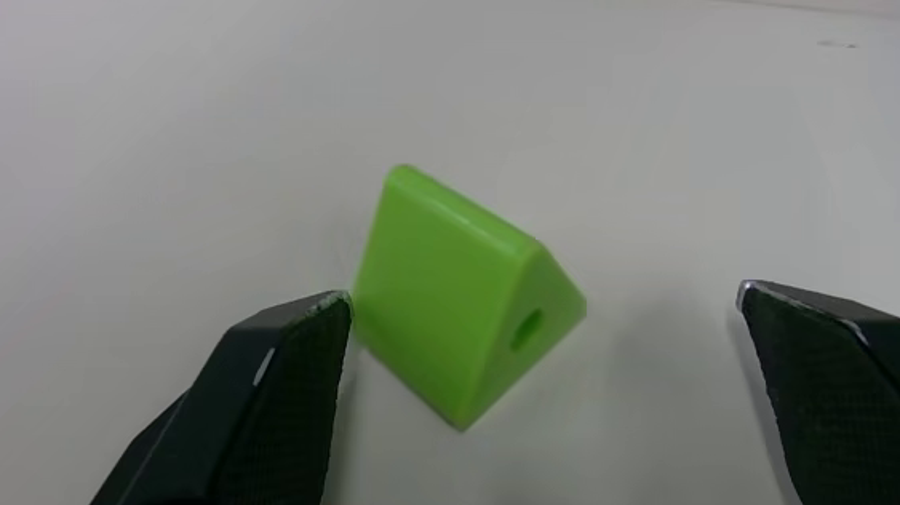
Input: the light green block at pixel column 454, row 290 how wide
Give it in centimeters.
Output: 3.8 centimeters.
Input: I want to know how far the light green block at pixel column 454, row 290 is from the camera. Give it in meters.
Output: 0.098 meters.
